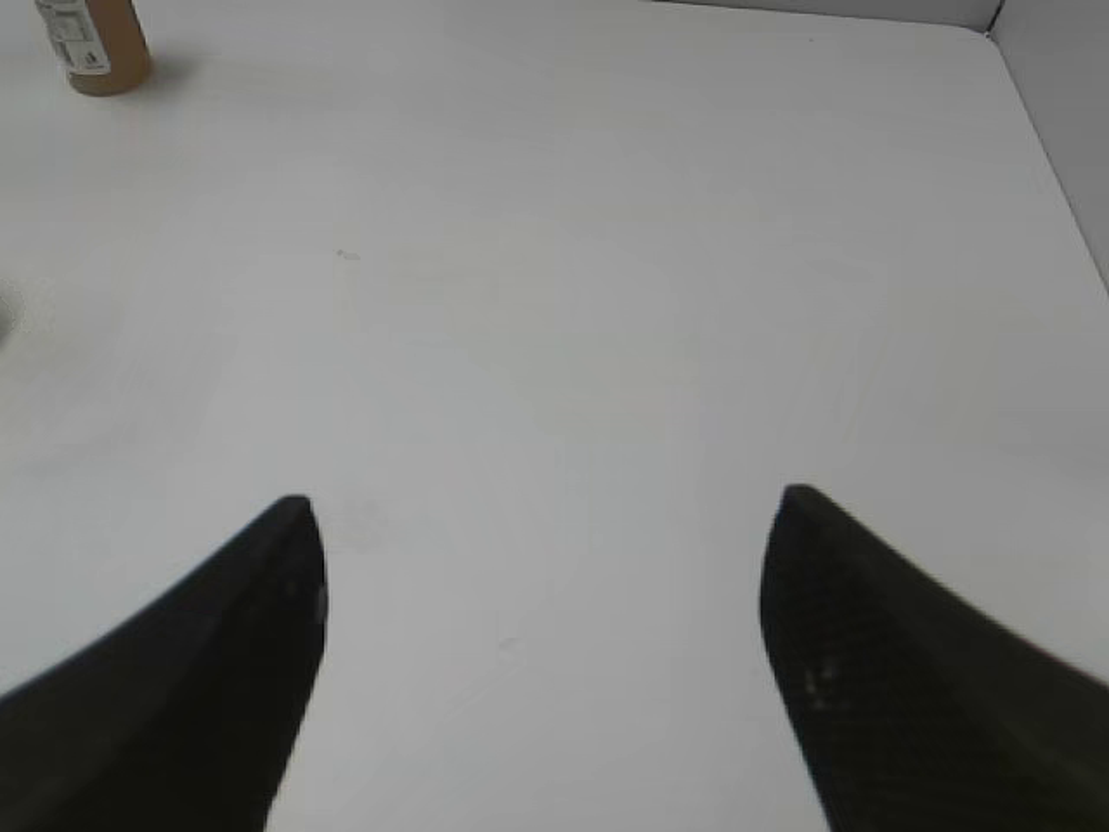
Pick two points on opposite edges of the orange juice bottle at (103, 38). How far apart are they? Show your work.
Physical span ≈ 5.0 cm
Endpoints: (55, 55), (139, 26)
Span in pixels = √((139 − 55)² + (55 − 26)²) = 89 px
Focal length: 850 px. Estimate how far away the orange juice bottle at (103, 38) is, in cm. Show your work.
Depth = focal length × physical span ÷ span in pixels = 850 × 5.0 ÷ 89 = 47.8 cm
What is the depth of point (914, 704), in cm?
8.2
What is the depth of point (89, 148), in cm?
49.1
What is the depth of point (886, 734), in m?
0.09
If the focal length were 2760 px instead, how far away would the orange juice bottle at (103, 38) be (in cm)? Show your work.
Depth = focal length × physical span ÷ span in pixels = 2760 × 5.0 ÷ 89 = 155.1 cm
